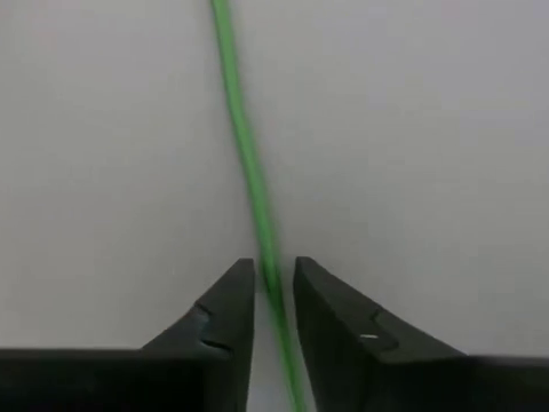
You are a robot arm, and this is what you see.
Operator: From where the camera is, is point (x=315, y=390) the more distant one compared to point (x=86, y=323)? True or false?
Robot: false
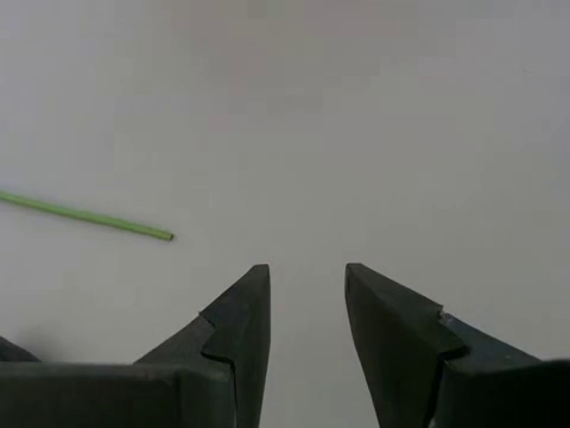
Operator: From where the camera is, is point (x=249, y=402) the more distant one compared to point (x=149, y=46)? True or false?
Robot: false
